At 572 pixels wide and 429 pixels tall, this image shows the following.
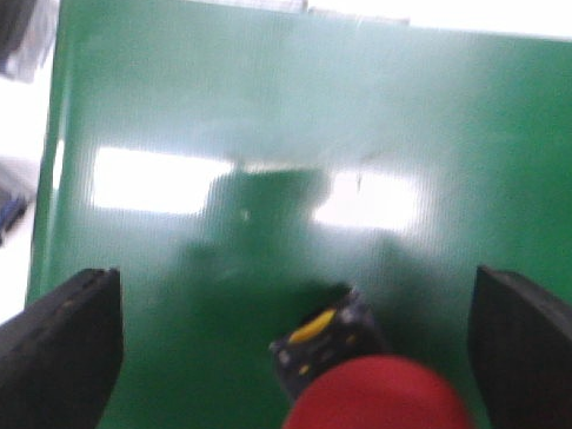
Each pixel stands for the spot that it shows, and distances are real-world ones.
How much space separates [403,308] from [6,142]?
178 millimetres

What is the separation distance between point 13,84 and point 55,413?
0.20 metres

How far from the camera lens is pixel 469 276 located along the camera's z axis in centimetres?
18.6

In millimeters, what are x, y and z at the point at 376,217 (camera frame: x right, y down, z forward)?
(29, 1, 185)

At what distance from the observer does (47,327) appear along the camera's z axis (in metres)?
0.08

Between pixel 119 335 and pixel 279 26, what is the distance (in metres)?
0.11

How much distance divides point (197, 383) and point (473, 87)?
12.8cm

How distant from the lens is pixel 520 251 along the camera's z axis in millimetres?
185

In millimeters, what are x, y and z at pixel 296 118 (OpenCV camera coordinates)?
(3, -31, 183)

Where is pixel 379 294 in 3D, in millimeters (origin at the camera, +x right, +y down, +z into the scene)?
(30, 25, 186)

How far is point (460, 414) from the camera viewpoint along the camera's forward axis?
111 mm

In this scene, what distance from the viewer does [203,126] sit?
183mm

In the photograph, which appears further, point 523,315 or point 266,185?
point 266,185

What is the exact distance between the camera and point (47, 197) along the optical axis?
185 millimetres

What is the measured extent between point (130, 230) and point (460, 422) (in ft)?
0.38

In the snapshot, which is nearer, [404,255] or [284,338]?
[284,338]

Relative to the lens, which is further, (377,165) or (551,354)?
(377,165)

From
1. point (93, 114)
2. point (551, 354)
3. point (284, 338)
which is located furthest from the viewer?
point (93, 114)

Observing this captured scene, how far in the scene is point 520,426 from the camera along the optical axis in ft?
0.32

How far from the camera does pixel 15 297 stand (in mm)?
254

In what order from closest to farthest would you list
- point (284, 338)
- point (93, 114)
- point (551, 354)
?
point (551, 354)
point (284, 338)
point (93, 114)

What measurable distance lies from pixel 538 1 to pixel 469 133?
10.8cm

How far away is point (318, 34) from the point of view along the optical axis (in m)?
0.18
